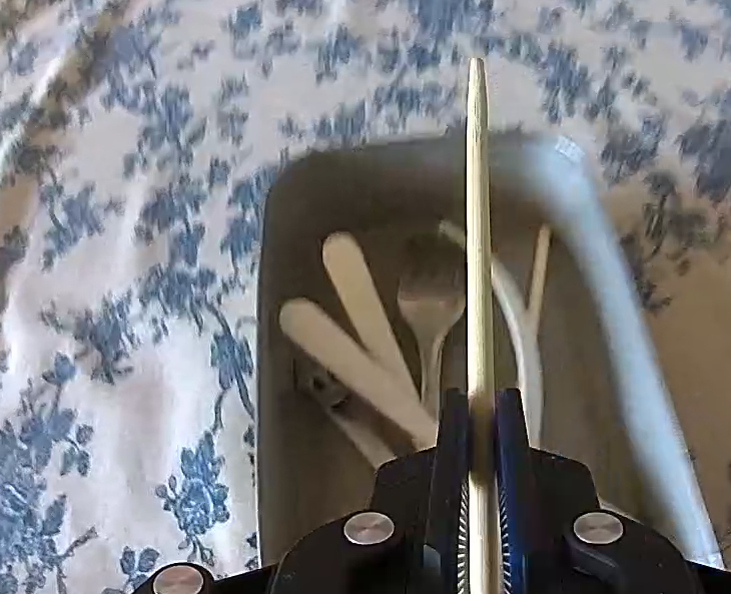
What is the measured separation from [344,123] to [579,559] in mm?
283

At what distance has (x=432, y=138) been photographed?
0.778 feet

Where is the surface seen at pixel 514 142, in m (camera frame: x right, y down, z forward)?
(0.058, -0.061, 0.234)

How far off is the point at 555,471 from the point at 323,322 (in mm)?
127

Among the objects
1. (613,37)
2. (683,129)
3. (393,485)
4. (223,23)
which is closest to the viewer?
(393,485)

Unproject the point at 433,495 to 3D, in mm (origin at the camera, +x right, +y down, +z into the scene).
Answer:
(10, 30, 91)

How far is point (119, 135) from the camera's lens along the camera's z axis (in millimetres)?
340

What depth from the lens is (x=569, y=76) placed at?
331 millimetres

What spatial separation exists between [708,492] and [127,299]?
261 mm

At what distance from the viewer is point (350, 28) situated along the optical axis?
1.225 ft

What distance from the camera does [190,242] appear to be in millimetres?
289

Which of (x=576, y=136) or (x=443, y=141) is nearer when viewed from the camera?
(x=443, y=141)

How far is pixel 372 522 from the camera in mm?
86

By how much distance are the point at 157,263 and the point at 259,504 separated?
0.156m

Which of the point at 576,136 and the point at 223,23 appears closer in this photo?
the point at 576,136

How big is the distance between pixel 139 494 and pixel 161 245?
0.120 meters

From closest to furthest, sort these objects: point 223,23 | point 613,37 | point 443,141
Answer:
point 443,141 < point 613,37 < point 223,23

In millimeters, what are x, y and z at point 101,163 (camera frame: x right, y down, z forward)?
(-155, -73, 329)

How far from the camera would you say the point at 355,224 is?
263 mm

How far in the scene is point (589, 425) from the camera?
220 mm

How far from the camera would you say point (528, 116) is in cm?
31.4

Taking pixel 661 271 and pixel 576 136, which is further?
pixel 576 136

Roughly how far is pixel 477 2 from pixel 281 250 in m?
0.266
